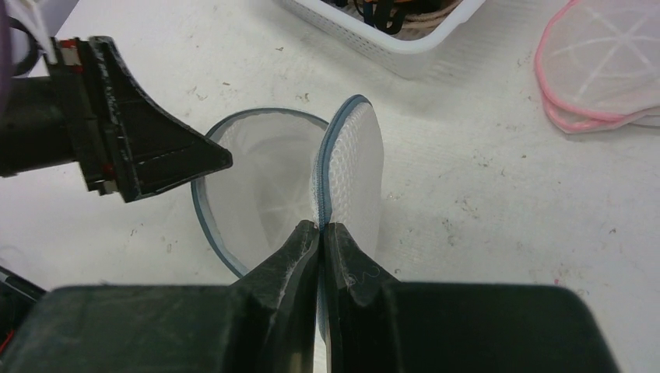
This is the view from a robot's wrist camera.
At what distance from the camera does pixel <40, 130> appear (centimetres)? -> 19.5 cm
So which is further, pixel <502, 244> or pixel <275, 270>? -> pixel <502, 244>
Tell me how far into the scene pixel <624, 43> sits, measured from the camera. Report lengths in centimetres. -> 33.3 cm
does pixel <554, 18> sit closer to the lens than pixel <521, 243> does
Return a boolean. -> false
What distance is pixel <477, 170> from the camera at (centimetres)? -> 36.8 cm
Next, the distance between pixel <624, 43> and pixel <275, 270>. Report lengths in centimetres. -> 42.8 cm
